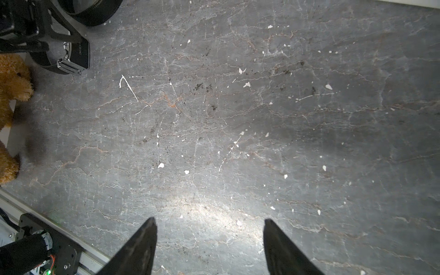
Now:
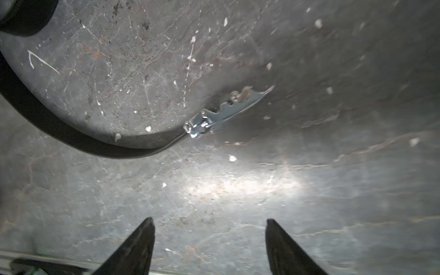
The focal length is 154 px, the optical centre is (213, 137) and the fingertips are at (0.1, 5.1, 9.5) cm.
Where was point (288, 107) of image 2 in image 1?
[289, 208]
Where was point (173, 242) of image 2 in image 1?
[169, 263]
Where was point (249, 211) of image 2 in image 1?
[237, 267]
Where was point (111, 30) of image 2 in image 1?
[189, 96]
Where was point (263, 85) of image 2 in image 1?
[278, 186]
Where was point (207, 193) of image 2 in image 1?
[211, 239]
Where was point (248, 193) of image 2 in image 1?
[241, 254]
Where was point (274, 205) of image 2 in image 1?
[256, 271]
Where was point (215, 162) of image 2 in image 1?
[225, 219]
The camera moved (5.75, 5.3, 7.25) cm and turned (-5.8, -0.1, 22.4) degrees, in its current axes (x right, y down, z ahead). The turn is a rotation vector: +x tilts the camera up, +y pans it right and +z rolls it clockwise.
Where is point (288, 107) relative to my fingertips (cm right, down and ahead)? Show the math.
In image 1: (289, 208)
Lens distortion: small, but non-square pixels can throw off triangulation
Estimated depth ~ 15.6 cm
Right of the camera ~ 7.6 cm
Down from the camera ~ -2.8 cm
From the fingertips = (right, down, depth) - fingertips = (7.6, -2.8, 15.6) - (0.1, 5.1, 9.5) = (7.5, -7.9, 6.1) cm
Between the fingers? no
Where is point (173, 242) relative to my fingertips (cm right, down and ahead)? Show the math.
In image 1: (169, 263)
Lens distortion: small, but non-square pixels can throw off triangulation
Estimated depth ~ 21.3 cm
Right of the camera ~ -5.5 cm
Down from the camera ~ 13.5 cm
From the fingertips = (right, down, depth) - fingertips = (-5.5, 13.5, 21.3) - (0.1, 5.1, 9.5) = (-5.6, 8.4, 11.8) cm
Between the fingers? no
